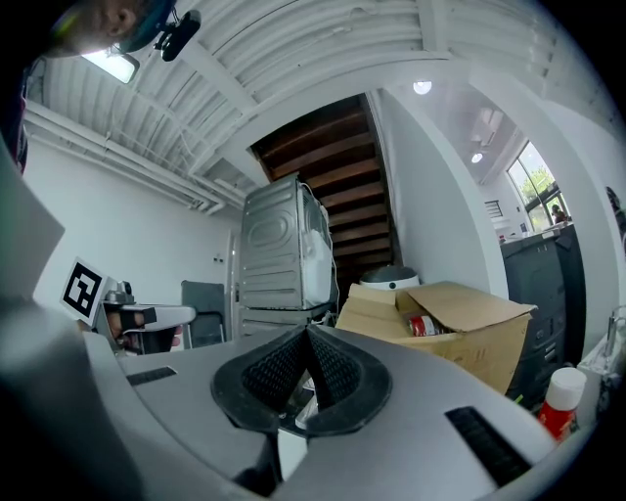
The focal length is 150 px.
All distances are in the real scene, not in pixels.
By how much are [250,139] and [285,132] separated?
39.8 centimetres

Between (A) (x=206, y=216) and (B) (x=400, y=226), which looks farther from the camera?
(A) (x=206, y=216)

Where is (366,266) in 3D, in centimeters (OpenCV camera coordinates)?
(83.4, 27.0, 224.8)

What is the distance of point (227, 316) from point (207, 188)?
6.037 feet

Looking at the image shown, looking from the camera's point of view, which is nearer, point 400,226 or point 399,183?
point 399,183

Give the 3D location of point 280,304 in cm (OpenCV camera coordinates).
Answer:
(-17.5, 29.1, 74.2)

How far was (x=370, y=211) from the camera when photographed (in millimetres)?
1712

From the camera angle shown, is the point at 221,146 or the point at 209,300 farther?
the point at 209,300

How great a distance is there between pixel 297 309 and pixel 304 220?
487 mm

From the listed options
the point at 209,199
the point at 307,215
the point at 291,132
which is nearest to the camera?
the point at 307,215

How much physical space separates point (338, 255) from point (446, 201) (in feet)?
5.650

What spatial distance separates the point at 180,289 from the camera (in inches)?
57.48

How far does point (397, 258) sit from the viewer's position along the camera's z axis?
1.999 meters

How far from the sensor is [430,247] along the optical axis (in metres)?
0.907

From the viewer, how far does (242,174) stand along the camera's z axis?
1.756m

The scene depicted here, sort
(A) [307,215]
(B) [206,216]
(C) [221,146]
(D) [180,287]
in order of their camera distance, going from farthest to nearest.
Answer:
(B) [206,216] > (D) [180,287] > (C) [221,146] > (A) [307,215]

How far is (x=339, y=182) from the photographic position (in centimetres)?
152.3

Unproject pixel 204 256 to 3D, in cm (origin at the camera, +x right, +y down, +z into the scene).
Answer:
(-158.5, 10.6, 187.5)

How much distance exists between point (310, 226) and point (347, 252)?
134.7 cm

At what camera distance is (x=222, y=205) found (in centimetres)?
184.6

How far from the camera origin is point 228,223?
2332 millimetres

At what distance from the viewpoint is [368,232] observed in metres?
1.882

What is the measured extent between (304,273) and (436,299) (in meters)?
0.601
